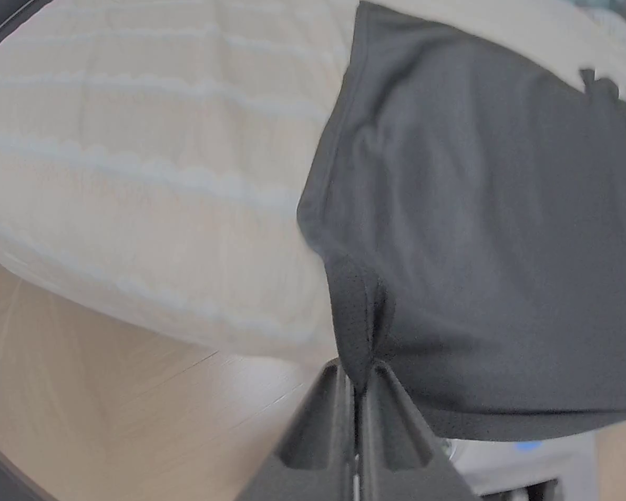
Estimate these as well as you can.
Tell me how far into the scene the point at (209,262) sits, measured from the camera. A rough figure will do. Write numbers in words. one hundred fifty-six millimetres
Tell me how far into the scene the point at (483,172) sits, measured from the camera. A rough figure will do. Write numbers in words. one hundred eighty-one millimetres
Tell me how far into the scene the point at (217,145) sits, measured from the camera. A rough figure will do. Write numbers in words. one hundred seventy-one millimetres
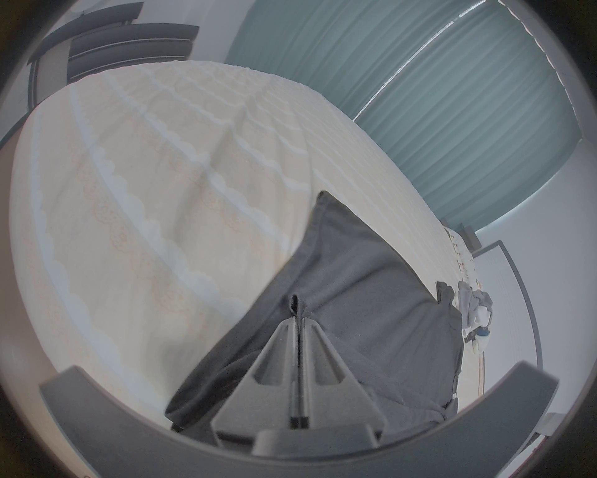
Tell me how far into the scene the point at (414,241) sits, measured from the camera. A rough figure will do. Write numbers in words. three hundred eighty-five millimetres
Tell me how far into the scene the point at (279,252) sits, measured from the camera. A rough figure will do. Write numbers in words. one hundred forty-three millimetres
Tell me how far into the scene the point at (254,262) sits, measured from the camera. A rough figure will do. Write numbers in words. one hundred twenty-seven millimetres
